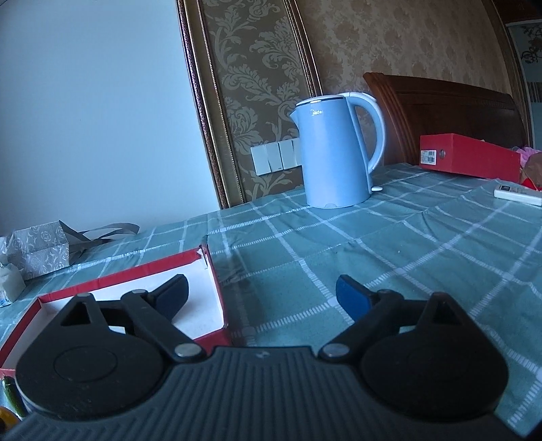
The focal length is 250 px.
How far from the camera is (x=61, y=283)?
40.9 centimetres

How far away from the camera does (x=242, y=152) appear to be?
29.56 inches

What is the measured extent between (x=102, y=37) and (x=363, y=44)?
1009 millimetres

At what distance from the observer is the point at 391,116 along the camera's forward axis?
788 mm

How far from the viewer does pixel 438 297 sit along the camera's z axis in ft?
0.238

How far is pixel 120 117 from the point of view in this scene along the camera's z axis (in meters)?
0.678

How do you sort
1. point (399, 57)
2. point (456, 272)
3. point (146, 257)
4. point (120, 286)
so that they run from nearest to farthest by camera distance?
1. point (456, 272)
2. point (120, 286)
3. point (146, 257)
4. point (399, 57)

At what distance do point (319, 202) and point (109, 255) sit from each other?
1.648ft

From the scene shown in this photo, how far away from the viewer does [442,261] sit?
24.6 cm

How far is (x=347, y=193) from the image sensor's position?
50.2 centimetres

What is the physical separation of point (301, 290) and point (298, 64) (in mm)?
747

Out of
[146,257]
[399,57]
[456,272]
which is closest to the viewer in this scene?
[456,272]

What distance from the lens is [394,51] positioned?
85.0 centimetres

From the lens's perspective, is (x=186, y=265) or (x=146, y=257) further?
(x=146, y=257)

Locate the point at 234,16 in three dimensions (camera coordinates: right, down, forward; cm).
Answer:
(-8.8, -65.7, 64.0)

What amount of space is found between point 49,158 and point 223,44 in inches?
28.27

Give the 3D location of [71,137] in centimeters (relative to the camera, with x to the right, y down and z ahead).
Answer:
(-64.7, -26.7, 65.2)

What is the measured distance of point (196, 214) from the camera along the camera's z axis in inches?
31.43

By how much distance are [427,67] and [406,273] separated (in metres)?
1.243

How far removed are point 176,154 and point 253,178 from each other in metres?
0.256

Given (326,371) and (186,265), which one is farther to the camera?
(186,265)

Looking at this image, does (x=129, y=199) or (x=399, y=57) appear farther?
(x=399, y=57)

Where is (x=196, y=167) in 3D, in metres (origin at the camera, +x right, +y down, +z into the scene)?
(-0.203, -0.153, 0.765)
